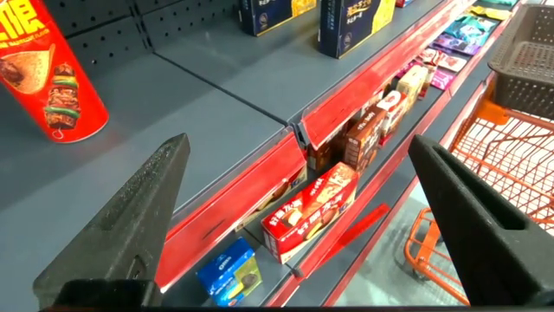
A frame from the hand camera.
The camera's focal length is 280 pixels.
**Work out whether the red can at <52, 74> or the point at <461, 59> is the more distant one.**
The point at <461, 59>.

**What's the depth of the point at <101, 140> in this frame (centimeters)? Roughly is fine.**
Somewhere near 31 cm.

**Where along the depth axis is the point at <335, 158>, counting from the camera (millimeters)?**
Close to 738 mm.

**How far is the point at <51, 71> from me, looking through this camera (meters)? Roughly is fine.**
Its depth is about 0.26 m.

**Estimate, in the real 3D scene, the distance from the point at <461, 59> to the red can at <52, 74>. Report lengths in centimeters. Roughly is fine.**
120 cm or so.

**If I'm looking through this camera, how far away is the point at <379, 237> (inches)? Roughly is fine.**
Its depth is about 40 in.

